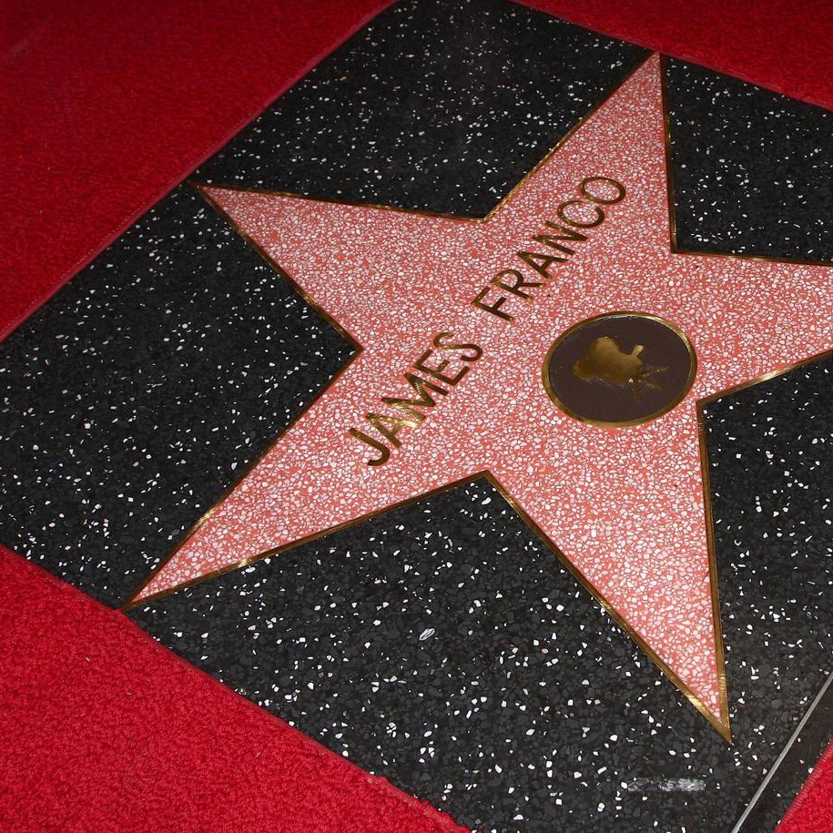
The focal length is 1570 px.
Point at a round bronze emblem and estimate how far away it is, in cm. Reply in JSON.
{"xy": [620, 369], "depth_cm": 131.8}
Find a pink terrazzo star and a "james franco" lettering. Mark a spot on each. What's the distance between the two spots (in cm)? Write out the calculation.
Pink terrazzo star: at (502, 391), depth ≈ 131.4 cm
"james franco" lettering: at (492, 302), depth ≈ 137.5 cm
Offset across the image ≈ 7.8 cm
Depth offset = 137.5 - 131.4 = 6.1 cm
Total distance = √(offset across the image² + depth offset²) = √(7.8² + 6.1²) = 9.9 cm
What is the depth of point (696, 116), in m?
1.511
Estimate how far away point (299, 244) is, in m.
1.437
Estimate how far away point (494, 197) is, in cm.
146.0
